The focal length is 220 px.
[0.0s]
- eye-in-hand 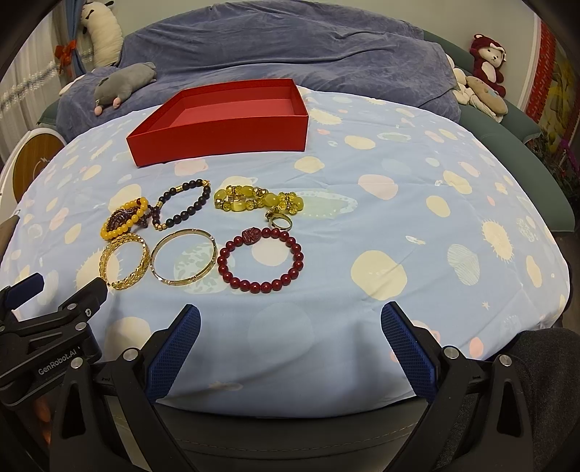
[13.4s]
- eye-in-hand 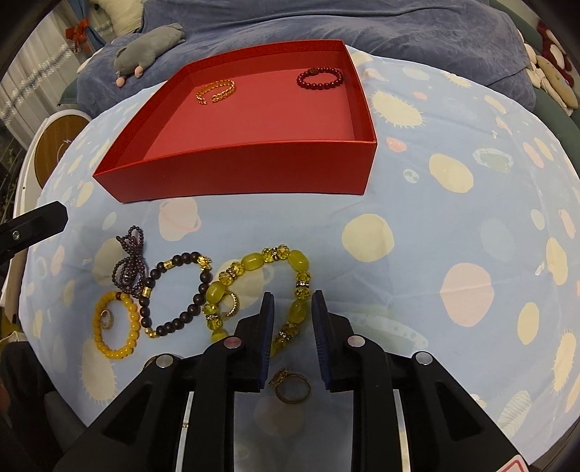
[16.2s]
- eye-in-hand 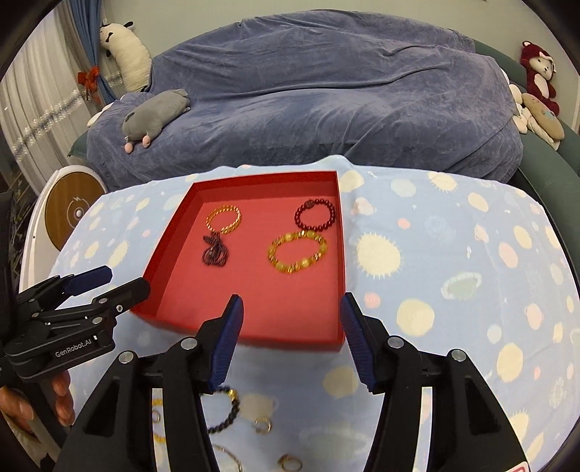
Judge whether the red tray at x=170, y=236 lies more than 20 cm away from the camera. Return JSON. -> {"estimate": true}
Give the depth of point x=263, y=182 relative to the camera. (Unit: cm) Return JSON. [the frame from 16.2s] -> {"estimate_cm": 33.9}
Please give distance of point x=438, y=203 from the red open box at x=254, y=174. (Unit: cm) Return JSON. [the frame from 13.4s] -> {"estimate_cm": 13.6}
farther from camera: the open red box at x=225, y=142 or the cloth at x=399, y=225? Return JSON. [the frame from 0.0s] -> {"estimate": "open red box"}
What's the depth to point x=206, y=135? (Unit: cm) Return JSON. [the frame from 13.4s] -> {"estimate_cm": 20.7}
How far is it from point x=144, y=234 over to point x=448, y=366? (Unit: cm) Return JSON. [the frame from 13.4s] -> {"estimate_cm": 25.1}
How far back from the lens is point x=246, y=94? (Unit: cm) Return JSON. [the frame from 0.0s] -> {"estimate_cm": 38.6}
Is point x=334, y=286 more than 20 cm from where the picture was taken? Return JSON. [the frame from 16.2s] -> {"estimate": true}
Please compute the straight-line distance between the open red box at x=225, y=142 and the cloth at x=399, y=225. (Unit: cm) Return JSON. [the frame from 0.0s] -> {"estimate_cm": 21.8}
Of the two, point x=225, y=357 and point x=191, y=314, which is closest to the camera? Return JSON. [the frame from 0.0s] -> {"estimate": "point x=191, y=314"}
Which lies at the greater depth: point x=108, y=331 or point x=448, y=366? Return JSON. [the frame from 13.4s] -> {"estimate": "point x=108, y=331"}
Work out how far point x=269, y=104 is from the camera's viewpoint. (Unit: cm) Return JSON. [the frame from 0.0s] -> {"estimate_cm": 38.1}
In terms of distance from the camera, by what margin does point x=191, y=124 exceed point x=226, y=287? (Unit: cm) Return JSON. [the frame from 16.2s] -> {"estimate_cm": 57.1}
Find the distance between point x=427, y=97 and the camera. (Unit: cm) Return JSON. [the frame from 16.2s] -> {"estimate_cm": 69.2}
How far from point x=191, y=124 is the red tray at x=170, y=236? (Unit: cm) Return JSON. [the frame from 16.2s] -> {"estimate_cm": 81.1}
